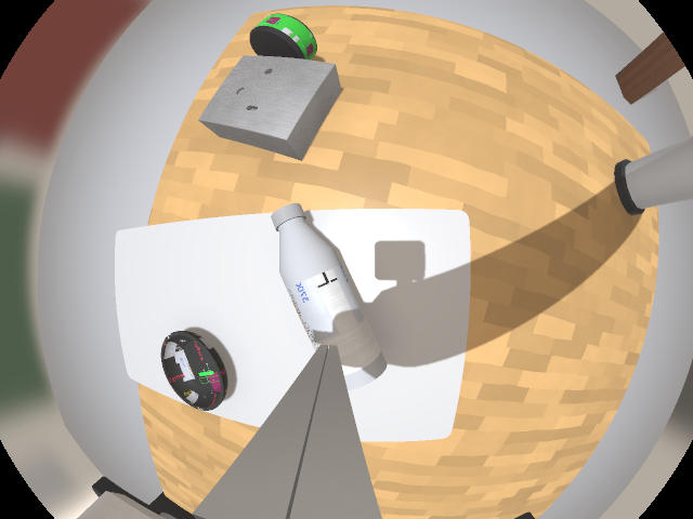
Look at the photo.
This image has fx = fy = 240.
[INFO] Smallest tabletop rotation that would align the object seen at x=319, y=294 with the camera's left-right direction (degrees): 65°
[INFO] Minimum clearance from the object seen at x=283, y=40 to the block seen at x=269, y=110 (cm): 0.9 centimetres
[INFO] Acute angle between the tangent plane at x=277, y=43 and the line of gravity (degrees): 0°
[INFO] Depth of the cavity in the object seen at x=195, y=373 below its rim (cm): 2.5 centimetres
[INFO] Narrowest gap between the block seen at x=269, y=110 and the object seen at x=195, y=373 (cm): 22.4 centimetres
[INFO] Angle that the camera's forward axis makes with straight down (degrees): 7°
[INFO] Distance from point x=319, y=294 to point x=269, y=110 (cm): 18.2 centimetres
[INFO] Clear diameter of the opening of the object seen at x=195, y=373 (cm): 9.6 centimetres
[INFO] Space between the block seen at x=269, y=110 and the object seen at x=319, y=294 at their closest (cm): 5.7 centimetres
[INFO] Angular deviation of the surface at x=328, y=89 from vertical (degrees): 0°
